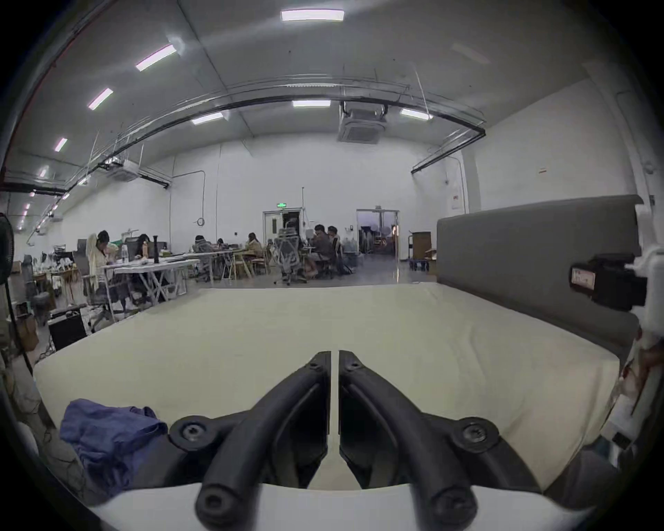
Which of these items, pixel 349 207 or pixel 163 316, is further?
pixel 349 207

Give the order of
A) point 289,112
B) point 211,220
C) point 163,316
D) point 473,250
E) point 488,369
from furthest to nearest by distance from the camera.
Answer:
point 211,220, point 289,112, point 473,250, point 163,316, point 488,369

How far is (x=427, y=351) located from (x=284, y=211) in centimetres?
713.2

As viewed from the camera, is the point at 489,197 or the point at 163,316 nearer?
the point at 163,316

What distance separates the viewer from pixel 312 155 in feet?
22.21

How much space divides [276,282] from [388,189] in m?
5.68

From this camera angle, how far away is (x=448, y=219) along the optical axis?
4.122 ft

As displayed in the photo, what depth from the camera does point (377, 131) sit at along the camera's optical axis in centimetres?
364.4

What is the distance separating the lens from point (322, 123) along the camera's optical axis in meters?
6.05

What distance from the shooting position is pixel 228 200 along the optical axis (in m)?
6.66

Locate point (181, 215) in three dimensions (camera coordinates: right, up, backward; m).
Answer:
(-6.302, 2.126, -6.453)

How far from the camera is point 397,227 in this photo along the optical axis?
24.438 ft

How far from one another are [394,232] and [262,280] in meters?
5.38

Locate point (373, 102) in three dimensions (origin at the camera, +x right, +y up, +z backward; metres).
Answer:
(0.808, 3.254, -2.964)

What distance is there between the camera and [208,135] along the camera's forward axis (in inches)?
216.95

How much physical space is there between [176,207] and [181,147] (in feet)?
8.62

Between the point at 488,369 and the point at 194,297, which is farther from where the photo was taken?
the point at 194,297

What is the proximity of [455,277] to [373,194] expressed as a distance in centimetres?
667.5

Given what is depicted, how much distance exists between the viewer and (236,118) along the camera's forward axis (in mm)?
4623

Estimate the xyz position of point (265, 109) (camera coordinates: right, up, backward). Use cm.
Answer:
(-218.6, 509.0, -481.8)

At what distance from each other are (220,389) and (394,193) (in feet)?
26.47

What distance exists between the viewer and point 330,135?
6.71 metres

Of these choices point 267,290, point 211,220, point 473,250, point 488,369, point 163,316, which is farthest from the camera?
point 211,220
